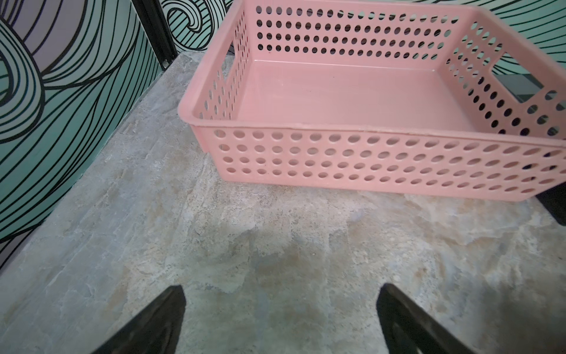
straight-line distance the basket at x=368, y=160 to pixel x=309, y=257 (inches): 3.7
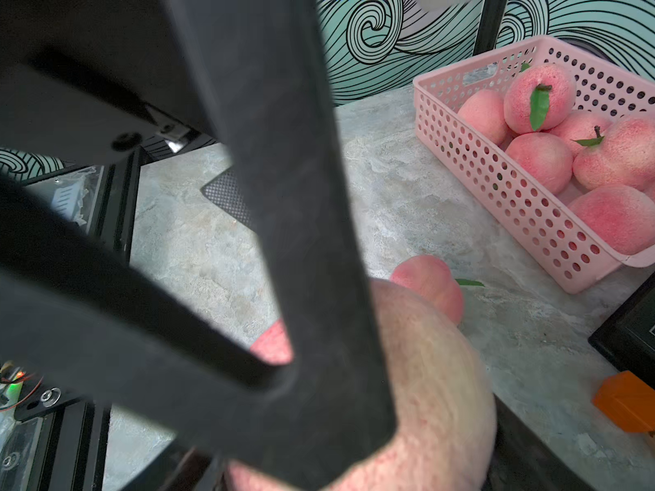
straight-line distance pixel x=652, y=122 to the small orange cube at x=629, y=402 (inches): 9.5
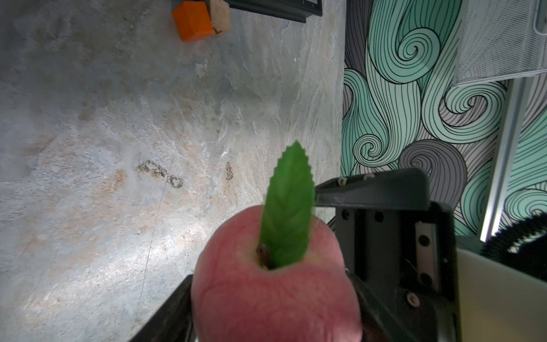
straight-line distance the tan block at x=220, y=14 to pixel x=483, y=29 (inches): 24.6
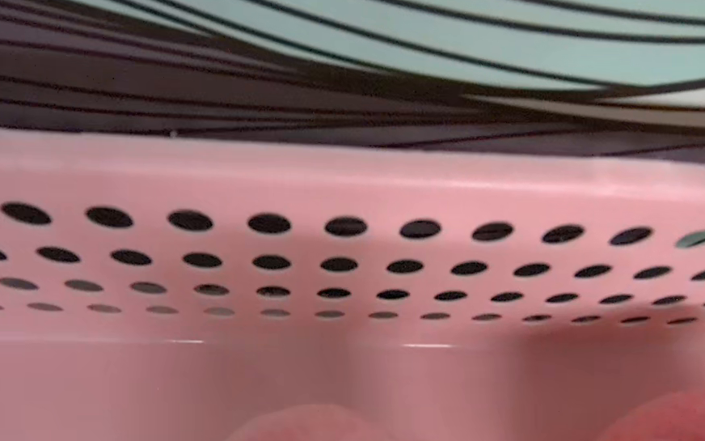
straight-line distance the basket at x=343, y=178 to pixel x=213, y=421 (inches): 3.4
